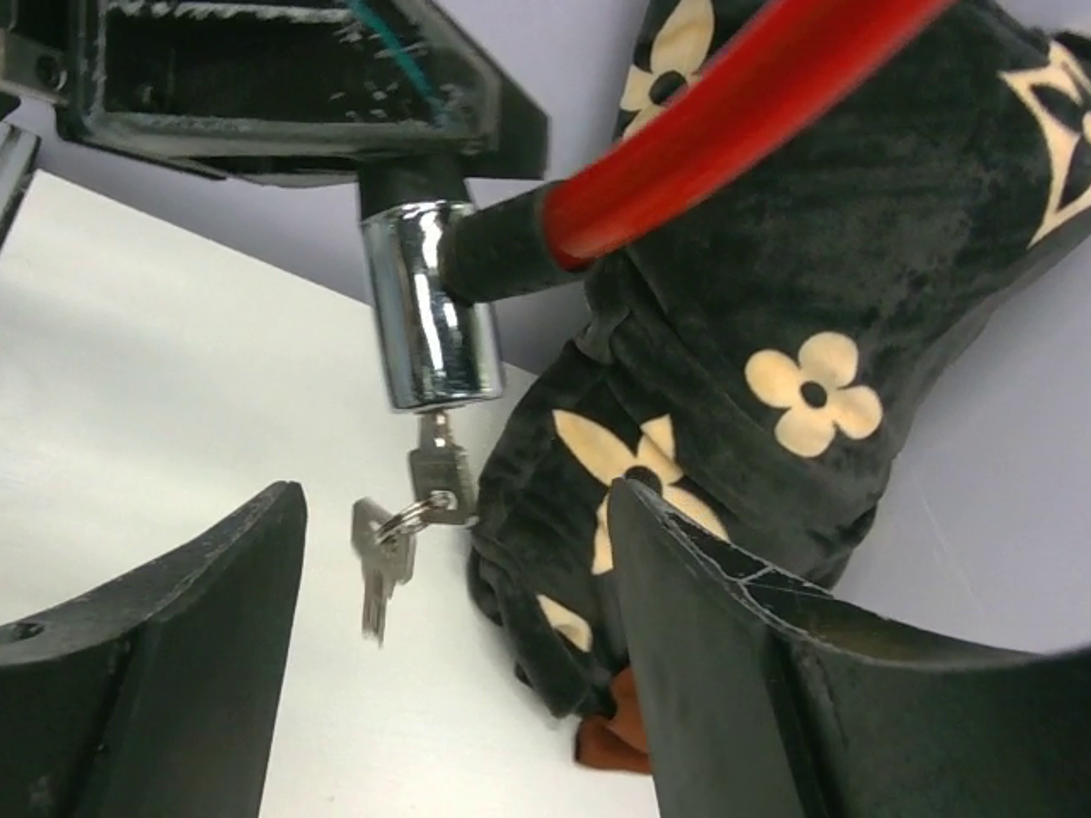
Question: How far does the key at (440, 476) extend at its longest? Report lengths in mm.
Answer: 24 mm

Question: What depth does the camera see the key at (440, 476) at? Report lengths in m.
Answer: 0.152 m

